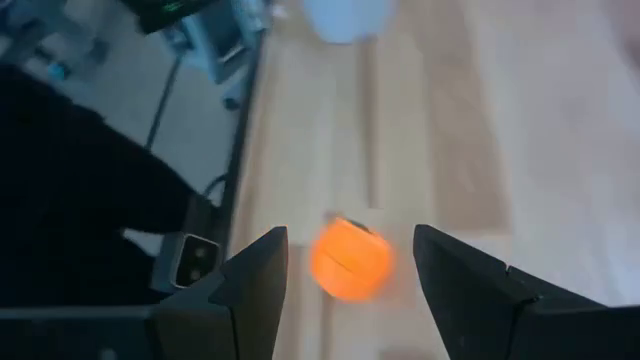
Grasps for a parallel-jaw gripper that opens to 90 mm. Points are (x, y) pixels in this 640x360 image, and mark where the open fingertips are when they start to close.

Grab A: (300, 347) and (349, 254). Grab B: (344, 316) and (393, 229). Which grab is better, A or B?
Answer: B

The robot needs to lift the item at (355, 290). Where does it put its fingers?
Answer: [[331, 310], [381, 220]]

